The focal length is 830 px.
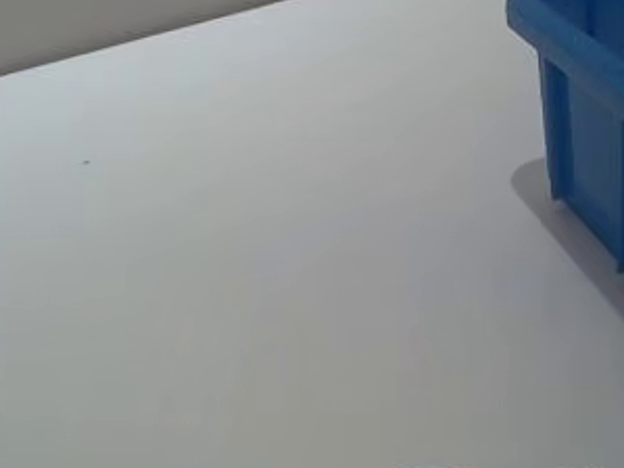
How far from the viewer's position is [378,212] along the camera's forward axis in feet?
0.99

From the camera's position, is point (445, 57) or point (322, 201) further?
point (445, 57)

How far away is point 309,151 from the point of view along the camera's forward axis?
0.34 m

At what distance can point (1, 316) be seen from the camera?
28.5cm

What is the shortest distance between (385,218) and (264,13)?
0.20 metres

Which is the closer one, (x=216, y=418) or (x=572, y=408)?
(x=572, y=408)

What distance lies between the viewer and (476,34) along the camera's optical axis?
39.8 centimetres

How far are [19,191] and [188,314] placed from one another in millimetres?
115

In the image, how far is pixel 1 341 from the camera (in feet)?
0.91

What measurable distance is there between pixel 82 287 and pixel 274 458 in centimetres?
10.4

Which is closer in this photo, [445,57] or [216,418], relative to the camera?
[216,418]

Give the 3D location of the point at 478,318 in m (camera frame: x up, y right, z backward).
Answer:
(-0.026, 0.051, -0.248)

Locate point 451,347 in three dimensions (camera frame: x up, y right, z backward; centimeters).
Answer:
(-3.4, 4.2, -24.1)

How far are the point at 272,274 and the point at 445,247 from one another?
0.06m

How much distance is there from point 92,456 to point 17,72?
30.5 cm

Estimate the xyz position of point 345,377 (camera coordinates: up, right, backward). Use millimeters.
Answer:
(-42, 10, -242)

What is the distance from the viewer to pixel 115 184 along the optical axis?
0.34 metres

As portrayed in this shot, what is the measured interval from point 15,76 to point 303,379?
27.4 centimetres

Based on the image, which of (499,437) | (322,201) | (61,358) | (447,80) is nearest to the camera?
(499,437)

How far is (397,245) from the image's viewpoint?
0.28 meters

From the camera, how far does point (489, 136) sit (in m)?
0.33

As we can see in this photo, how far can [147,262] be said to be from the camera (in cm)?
29.8

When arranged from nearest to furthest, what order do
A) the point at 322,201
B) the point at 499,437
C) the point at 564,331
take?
the point at 499,437 → the point at 564,331 → the point at 322,201
